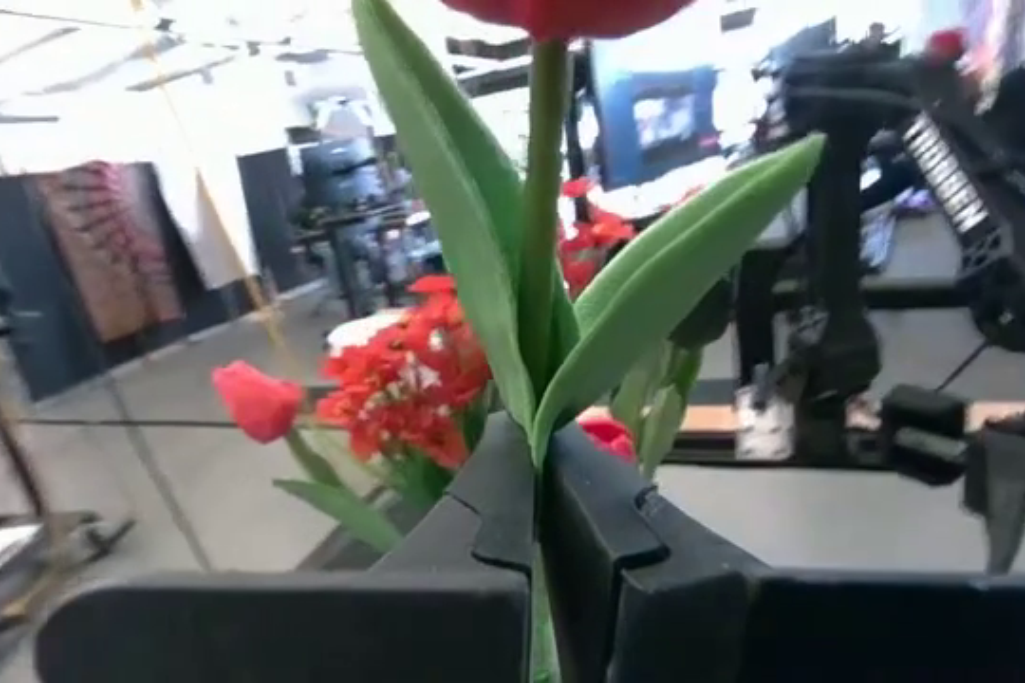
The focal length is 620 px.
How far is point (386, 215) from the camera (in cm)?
401.1
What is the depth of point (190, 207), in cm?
520.6
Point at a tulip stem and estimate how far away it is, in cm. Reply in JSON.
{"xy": [551, 54], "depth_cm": 8.4}
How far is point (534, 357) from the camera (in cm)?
9.9
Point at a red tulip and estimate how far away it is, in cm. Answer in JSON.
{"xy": [264, 399], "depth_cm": 30.9}
